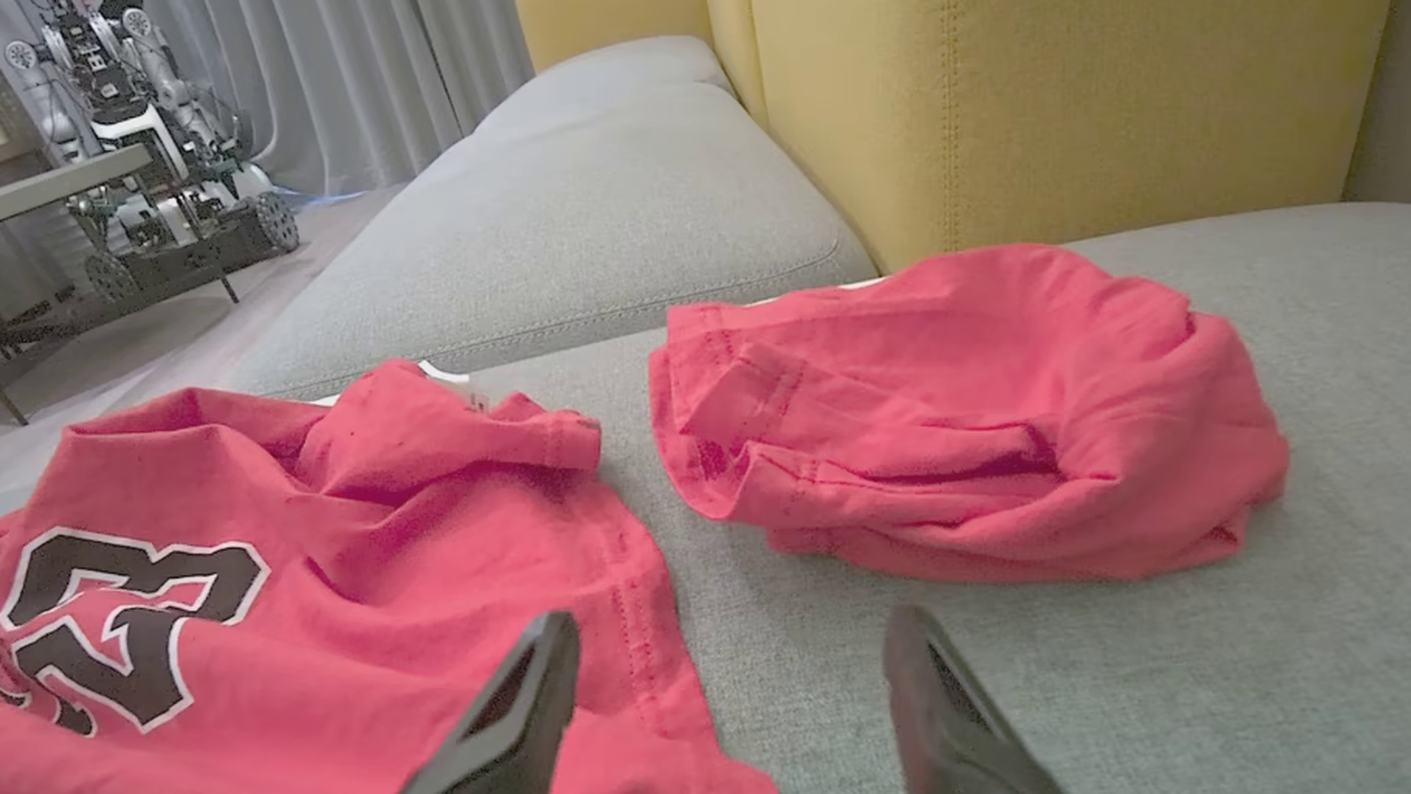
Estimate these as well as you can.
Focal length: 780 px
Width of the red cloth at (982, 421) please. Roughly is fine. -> Probably around 17 centimetres.
